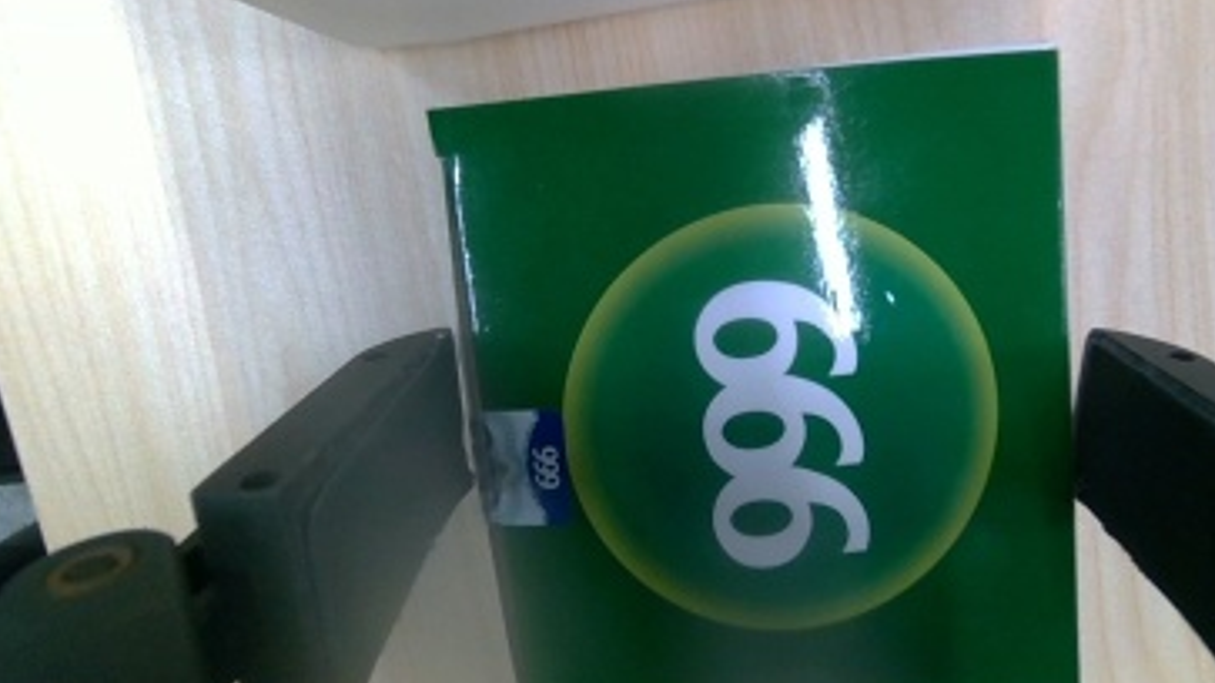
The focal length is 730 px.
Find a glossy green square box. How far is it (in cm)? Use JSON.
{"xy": [758, 249], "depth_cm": 7.7}
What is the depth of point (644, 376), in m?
0.079
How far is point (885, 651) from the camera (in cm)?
8.3
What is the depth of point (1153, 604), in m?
0.168
